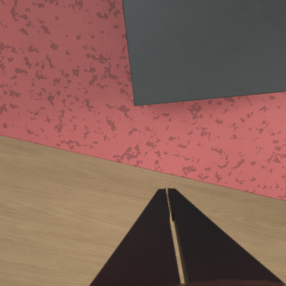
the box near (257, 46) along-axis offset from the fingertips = 2.4 in
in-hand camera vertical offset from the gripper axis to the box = Up by 2.3 in
